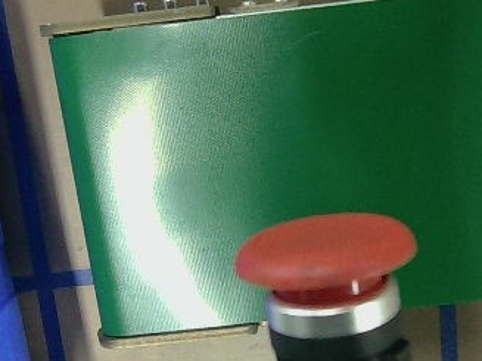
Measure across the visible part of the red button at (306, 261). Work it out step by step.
Physical size: about 3.9 cm
Endpoints: (238, 271), (416, 247)
Apparent size = sqrt((416 - 238)^2 + (271 - 247)^2) = 180 px
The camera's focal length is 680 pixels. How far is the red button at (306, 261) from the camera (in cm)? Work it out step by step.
Depth = focal length * physical size / apparent size = 680 * 3.9 / 180 = 14.7 cm
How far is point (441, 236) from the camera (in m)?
0.331
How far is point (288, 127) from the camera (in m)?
0.322
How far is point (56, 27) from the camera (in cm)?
30.9
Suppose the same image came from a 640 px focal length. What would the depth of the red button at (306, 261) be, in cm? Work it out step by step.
Depth = focal length * physical size / apparent size = 640 * 3.9 / 180 = 13.9 cm
